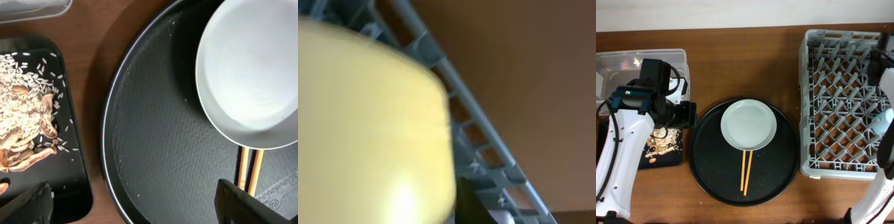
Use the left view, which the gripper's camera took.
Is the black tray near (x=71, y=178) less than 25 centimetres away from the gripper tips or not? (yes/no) Yes.
